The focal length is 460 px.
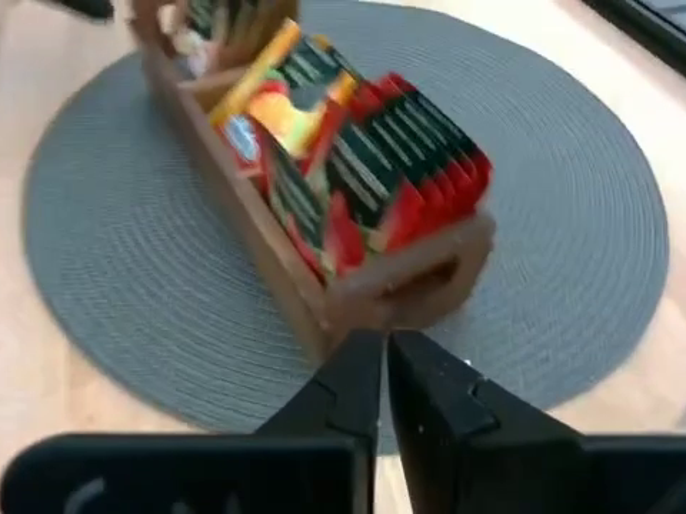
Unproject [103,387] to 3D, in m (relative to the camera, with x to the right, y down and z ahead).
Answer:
(-0.103, 0.056, 0.197)

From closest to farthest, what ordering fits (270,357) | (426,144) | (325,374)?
(325,374)
(426,144)
(270,357)

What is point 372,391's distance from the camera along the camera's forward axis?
7.2 centimetres

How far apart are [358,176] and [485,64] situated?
241 millimetres

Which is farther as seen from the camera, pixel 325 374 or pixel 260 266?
pixel 260 266

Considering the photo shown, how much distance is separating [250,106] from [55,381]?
0.504 feet

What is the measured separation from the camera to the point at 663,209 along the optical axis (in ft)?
0.90

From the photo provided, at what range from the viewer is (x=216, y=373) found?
20.3 cm

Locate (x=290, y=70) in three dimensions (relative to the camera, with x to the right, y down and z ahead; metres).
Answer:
(-0.025, -0.091, 0.227)

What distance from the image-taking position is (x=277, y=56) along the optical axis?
0.772ft

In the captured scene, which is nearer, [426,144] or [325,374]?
[325,374]

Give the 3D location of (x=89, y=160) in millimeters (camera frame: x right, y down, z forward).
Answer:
(-152, -58, 276)

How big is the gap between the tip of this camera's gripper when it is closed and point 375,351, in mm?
21

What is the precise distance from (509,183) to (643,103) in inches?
5.73

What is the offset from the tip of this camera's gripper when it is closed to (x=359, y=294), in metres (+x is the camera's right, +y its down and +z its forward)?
(-0.003, -0.006, 0.058)

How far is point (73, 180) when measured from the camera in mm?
267

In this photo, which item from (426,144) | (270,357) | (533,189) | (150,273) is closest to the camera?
(426,144)

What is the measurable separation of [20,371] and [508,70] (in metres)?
0.36

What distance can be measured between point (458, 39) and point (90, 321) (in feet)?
1.10

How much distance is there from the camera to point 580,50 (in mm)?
376

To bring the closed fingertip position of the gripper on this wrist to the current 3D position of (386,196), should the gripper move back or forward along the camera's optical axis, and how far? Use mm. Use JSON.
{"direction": "forward", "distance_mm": 57}

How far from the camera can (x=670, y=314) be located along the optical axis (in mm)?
233

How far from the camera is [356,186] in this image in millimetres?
172

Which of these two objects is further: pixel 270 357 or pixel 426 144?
pixel 270 357

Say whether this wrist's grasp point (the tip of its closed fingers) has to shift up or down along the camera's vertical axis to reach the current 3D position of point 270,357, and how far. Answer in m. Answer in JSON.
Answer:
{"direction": "down", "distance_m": 0.026}

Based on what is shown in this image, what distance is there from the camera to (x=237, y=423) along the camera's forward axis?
190 mm

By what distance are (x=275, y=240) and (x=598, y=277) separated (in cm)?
17.1
